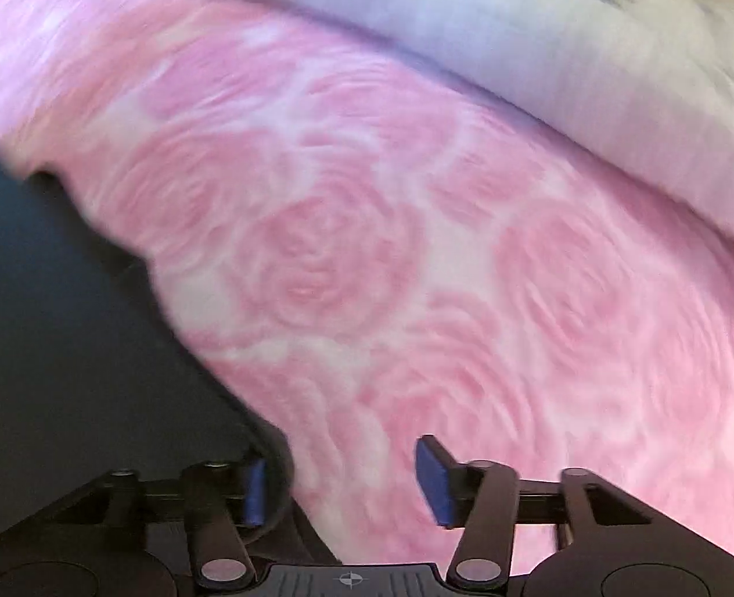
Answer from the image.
Input: Is the point at (538, 267) nearer the camera than the point at (169, 59) is? (Y/N)
Output: Y
Input: is the camera less than 50 centimetres away from the point at (551, 325)
(Y/N)
Output: Y
Input: What's the camera depth reading for the point at (351, 81) (cm)? Round it.
Output: The depth is 33 centimetres.
Input: Range to the point at (418, 311) (cm)? Round it.
Output: Estimated at 24 centimetres.
Input: Estimate how far from the lens the point at (302, 359) is. Report lengths in cm. Round it.
Output: Approximately 23 centimetres.
Input: How far back from the lens is the point at (134, 206) (cm)? Round it.
Output: I'd estimate 26 centimetres.
